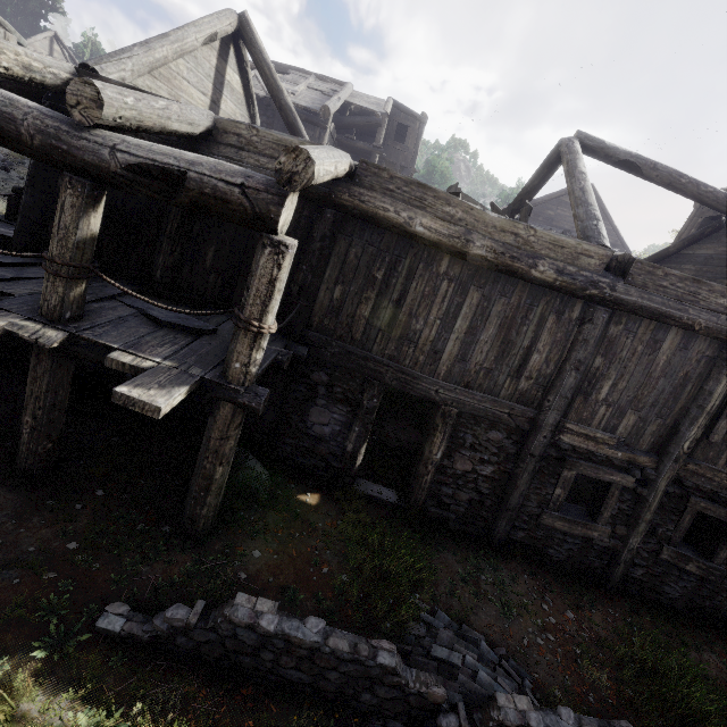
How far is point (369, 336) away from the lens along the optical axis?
6.40 m

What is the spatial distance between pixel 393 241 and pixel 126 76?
18.8 ft

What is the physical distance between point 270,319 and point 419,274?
2.90 meters

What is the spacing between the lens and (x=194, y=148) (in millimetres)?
5727

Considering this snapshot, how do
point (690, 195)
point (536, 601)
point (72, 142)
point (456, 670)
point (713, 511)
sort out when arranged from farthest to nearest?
point (690, 195)
point (713, 511)
point (536, 601)
point (456, 670)
point (72, 142)

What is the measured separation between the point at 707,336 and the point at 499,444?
150 inches

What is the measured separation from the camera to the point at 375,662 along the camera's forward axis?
3648 millimetres

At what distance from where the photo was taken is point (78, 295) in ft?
14.3

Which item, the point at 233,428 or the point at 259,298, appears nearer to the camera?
the point at 259,298

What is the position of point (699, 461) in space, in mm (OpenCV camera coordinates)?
(6085, 1781, 6590)

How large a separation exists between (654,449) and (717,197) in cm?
737

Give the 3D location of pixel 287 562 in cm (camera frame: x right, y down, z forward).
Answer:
(-108, 286, 522)

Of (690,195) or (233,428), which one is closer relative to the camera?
(233,428)

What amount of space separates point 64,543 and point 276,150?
608cm

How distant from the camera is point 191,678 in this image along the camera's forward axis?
3.62 m

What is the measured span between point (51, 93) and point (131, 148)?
3.71 meters

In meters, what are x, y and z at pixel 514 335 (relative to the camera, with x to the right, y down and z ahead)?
(2.59, -0.48, 6.26)

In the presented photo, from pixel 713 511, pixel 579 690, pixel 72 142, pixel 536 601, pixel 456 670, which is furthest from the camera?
pixel 713 511

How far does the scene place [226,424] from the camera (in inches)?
177

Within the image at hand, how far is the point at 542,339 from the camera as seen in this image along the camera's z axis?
6.23 meters

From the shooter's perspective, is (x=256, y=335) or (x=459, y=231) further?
(x=459, y=231)

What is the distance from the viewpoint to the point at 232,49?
384 inches

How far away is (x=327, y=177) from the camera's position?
439 cm
